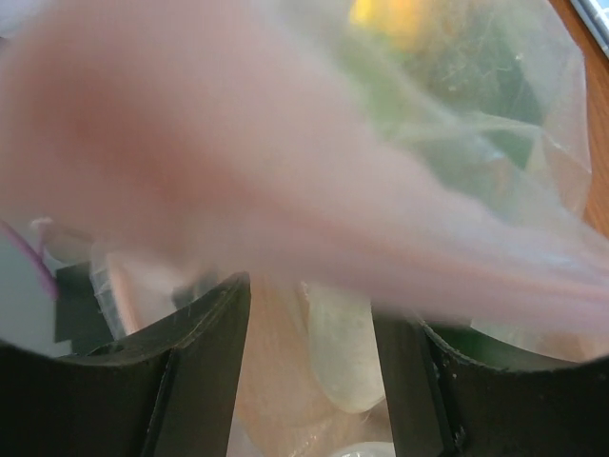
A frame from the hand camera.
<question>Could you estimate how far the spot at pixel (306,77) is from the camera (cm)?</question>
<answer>30.9</answer>
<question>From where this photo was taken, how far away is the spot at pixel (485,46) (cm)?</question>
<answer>30.2</answer>
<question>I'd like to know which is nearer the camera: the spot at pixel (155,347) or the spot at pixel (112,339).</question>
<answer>spot at pixel (155,347)</answer>
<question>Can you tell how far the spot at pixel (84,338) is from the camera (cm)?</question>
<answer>31.9</answer>
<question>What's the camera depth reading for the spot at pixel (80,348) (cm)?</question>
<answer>31.7</answer>
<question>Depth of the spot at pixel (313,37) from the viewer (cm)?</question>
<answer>31.7</answer>
